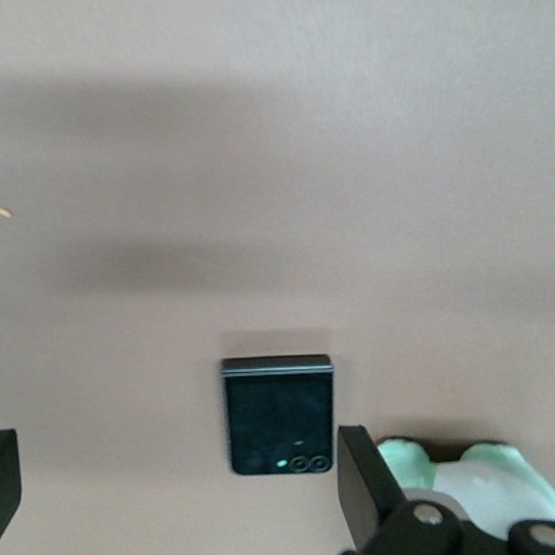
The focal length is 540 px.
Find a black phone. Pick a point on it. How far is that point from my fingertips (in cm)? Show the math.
Where the fingertips would meet: pixel (178, 436), depth ≈ 16.4 cm
Black phone: pixel (277, 397), depth ≈ 35.5 cm
Forward = object depth - fingertip depth = 35.5 - 16.4 = 19.1 cm
Right of the fingertips ≈ 5.2 cm
Down from the fingertips ≈ 4.4 cm
Straight-line distance = √(forward² + right² + down²) = √(19.1² + 5.2² + 4.4²) = 20.3 cm
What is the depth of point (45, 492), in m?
0.40
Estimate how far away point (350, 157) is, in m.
0.32
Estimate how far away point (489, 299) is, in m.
0.34
